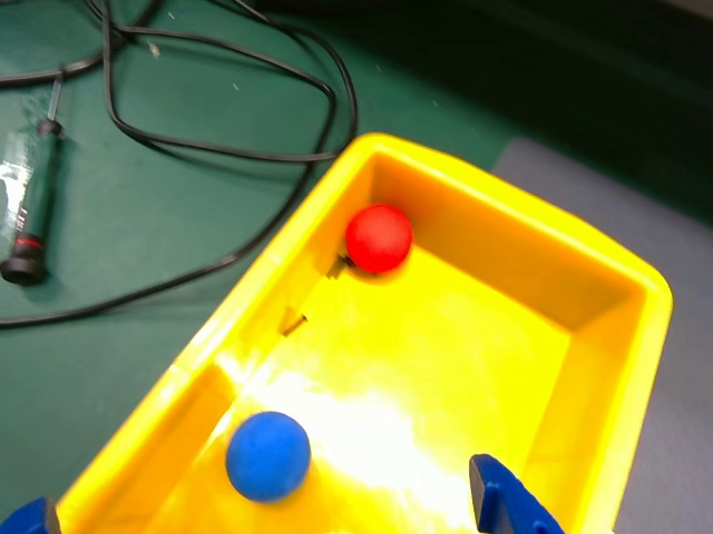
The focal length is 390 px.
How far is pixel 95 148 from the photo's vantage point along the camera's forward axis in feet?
0.835

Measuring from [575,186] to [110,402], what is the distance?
11.61 inches

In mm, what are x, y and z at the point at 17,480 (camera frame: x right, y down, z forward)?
(-153, 95, 171)

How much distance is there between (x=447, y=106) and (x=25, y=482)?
0.325 meters

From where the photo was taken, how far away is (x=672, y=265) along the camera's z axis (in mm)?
228

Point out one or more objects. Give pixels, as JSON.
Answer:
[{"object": "screwdriver", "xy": [30, 199]}]

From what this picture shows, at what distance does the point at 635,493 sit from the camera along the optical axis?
174mm

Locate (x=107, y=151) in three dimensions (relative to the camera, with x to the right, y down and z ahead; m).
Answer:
(-0.162, -0.079, 0.254)

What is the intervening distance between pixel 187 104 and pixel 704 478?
368 millimetres

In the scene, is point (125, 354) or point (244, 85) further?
point (244, 85)

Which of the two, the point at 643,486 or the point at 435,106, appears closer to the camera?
the point at 643,486

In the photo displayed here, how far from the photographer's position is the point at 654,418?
0.189 meters

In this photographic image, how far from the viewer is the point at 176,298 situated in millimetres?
214

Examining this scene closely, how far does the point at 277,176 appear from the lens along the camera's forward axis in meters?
0.249

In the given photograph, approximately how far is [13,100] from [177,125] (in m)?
0.122

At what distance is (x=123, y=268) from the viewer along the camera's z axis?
0.218 meters

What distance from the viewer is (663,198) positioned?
25.0 cm
